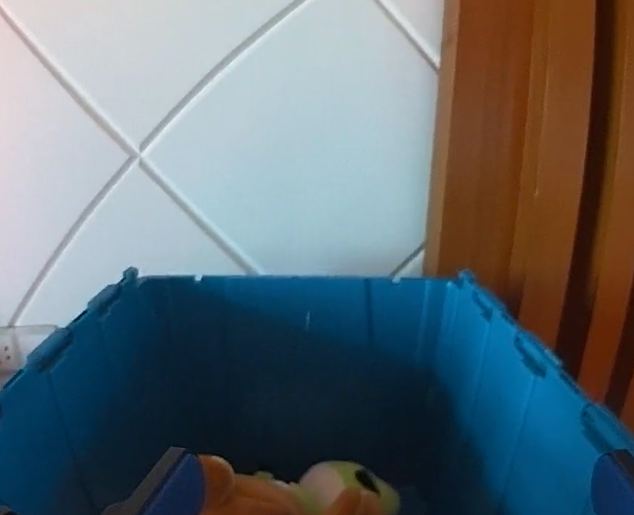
- what depth is the spot at 127,62 at
A) 36.7 cm
B) 60.3 cm
C) 163.1 cm
D) 99.2 cm
- B)
- What's the z-distance of the spot at 281,20 from the camera?
A) 89.9 cm
B) 29.2 cm
C) 61.8 cm
D) 42.5 cm
- C)
- What's the distance to the spot at 550,123 from the camera position?
A) 55.3 cm
B) 127.9 cm
C) 84.1 cm
- A)
- Out of the spot at 199,78 and the spot at 354,400, which one is the farther away?
A) the spot at 354,400
B) the spot at 199,78
- B)
- Estimate how far the spot at 354,400 lies from the spot at 618,393 in the physical scene.
A) 78.1 cm
B) 52.7 cm
C) 115.7 cm
D) 171.4 cm
- B)
- Is it more than 90 cm from the camera to the spot at 377,77?
A) Yes
B) No
- B)
- If I'm looking through this camera, how far away is the spot at 618,393?
A) 147.6 cm
B) 69.9 cm
C) 311.8 cm
D) 658.7 cm
- B)
